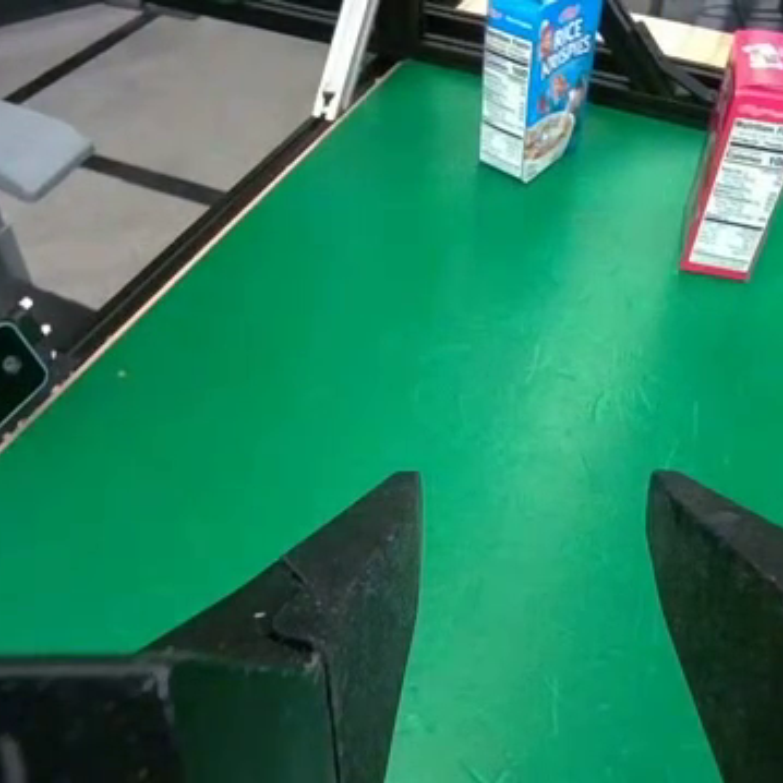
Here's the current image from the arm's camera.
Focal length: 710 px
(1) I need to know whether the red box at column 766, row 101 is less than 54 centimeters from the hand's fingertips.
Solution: Yes
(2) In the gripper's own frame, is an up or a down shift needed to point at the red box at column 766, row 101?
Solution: You'd move up.
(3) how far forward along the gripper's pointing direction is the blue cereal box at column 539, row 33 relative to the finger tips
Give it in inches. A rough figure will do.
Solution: Approximately 15 inches.
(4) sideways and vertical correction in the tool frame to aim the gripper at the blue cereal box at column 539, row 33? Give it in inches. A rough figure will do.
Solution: Right 1 inch, then up 4 inches.
